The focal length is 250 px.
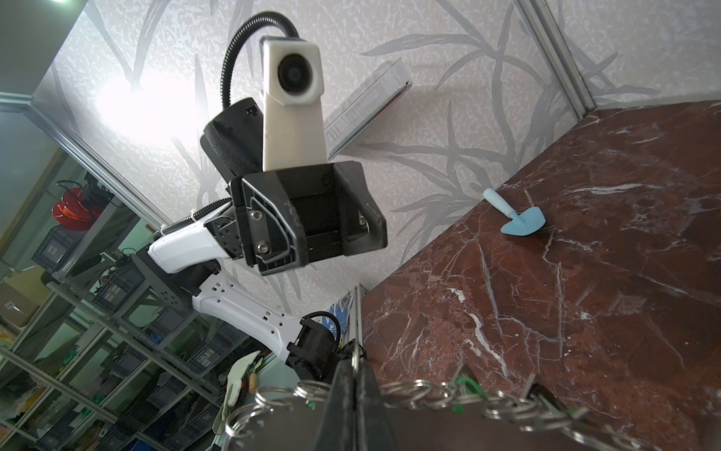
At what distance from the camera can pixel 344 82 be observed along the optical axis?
2.075 feet

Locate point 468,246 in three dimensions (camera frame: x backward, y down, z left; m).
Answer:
(-0.556, 0.039, -0.256)

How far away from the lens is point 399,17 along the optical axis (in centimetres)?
58.9

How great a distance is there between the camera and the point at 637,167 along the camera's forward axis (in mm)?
398

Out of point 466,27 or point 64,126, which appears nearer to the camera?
point 466,27

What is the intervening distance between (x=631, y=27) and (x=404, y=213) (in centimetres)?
53.5

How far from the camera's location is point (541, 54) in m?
0.607

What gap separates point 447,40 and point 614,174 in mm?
434

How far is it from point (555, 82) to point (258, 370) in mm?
1165

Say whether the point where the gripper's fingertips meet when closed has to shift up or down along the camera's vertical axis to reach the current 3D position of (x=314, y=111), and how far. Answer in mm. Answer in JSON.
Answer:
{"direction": "up", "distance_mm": 126}

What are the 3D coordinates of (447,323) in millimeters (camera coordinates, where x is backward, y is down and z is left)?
(-449, 158, -171)

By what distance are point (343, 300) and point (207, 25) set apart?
75.6cm

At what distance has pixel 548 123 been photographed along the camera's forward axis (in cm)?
65.6

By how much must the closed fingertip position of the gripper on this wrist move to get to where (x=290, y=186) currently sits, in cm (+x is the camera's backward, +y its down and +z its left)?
(-8.5, -7.7, 4.2)

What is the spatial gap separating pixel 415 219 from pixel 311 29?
0.522m

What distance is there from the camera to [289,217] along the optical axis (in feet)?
0.429

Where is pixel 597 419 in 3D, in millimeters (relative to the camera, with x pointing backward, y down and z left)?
(-240, 170, -234)

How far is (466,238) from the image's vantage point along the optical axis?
0.578 meters

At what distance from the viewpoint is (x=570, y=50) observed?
1.888 feet

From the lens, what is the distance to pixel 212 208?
35.3cm

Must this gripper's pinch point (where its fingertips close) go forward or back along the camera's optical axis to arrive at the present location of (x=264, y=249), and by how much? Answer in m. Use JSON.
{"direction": "forward", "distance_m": 0.081}

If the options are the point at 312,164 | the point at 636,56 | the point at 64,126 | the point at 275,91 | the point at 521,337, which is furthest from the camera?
the point at 64,126

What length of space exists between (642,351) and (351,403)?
347 millimetres

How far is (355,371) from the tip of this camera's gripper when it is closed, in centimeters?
1.2

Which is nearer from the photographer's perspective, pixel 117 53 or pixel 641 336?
pixel 641 336

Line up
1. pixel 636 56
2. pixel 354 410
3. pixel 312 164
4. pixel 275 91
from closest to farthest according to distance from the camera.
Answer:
pixel 354 410 → pixel 275 91 → pixel 312 164 → pixel 636 56

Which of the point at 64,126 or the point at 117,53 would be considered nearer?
the point at 117,53
